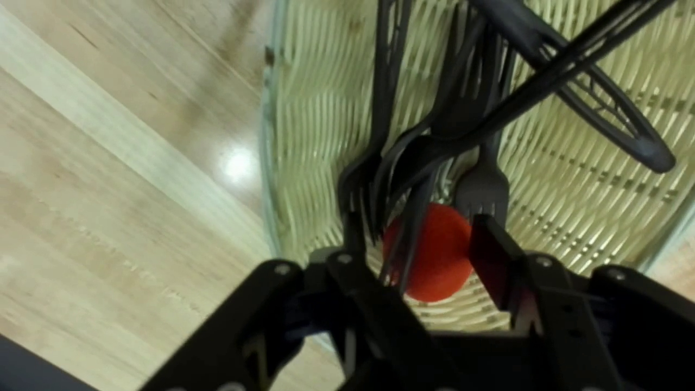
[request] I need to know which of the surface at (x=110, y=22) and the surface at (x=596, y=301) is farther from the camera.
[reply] Comparing how far the surface at (x=110, y=22) and the surface at (x=596, y=301) are from the camera, the farther is the surface at (x=110, y=22).
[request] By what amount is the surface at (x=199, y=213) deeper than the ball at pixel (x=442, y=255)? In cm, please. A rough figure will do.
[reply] The extra depth of the surface at (x=199, y=213) over the ball at pixel (x=442, y=255) is 6 centimetres.
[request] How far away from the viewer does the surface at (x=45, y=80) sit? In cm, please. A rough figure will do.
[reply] The scene depth at the surface at (x=45, y=80) is 20 centimetres.
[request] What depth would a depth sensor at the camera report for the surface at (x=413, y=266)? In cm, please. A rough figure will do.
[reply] The camera sees the surface at (x=413, y=266) at a depth of 16 centimetres.
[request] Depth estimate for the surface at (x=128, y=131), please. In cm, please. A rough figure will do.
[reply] The surface at (x=128, y=131) is at a depth of 21 centimetres.
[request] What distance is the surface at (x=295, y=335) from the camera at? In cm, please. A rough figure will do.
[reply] Along the camera's viewing axis, the surface at (x=295, y=335) is 12 centimetres out.
